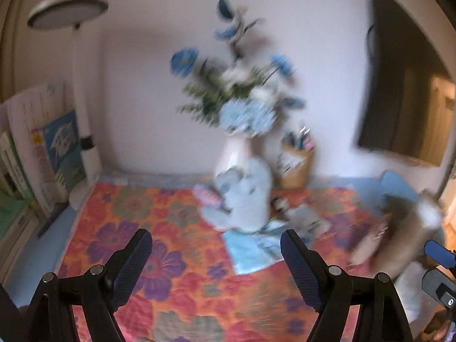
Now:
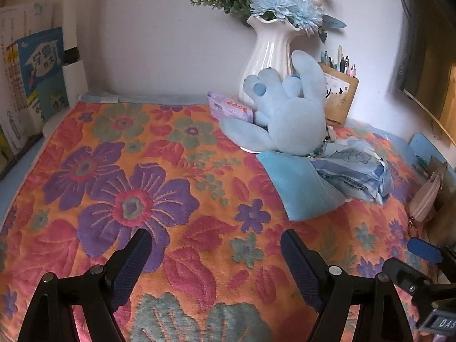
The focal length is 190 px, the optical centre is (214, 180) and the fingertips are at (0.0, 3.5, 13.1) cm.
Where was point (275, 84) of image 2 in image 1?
[235, 184]
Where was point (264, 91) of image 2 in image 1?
[228, 189]
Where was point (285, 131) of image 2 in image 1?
[241, 217]
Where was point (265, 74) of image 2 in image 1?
[230, 174]
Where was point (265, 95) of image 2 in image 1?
[229, 192]
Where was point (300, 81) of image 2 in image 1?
[251, 181]
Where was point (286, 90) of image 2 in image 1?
[242, 189]
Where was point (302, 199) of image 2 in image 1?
[246, 262]
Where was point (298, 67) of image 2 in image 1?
[251, 170]
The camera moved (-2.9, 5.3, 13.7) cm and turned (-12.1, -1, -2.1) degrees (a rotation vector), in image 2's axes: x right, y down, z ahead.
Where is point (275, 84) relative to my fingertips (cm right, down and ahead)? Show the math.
Same point in image 1: (235, 184)
Lens distortion: too large to triangulate
Depth: about 20.4 cm
Right of the camera: about 7.5 cm
Down from the camera: about -11.8 cm
From the fingertips = (right, down, depth) - fingertips = (7.5, -11.8, 20.4) - (0.0, 3.5, 13.1) = (7.5, -15.3, 7.3) cm
Is that point where the fingertips would close? no
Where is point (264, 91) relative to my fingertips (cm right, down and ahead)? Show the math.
Same point in image 1: (228, 189)
Lens distortion: too large to triangulate
Depth: about 21.2 cm
Right of the camera: about 6.3 cm
Down from the camera: about -11.0 cm
From the fingertips = (right, down, depth) - fingertips = (6.3, -11.0, 21.2) - (0.0, 3.5, 13.1) = (6.3, -14.5, 8.1) cm
Is that point where the fingertips would close? no
